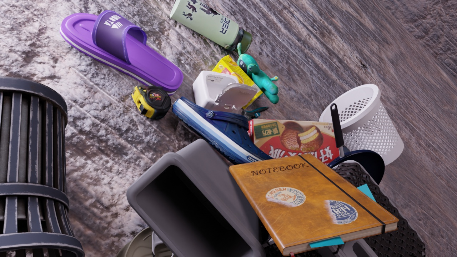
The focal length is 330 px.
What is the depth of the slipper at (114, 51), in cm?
69.3
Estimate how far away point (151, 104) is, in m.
0.657
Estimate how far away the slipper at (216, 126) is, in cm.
67.0
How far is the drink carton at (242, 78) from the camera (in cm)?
85.0
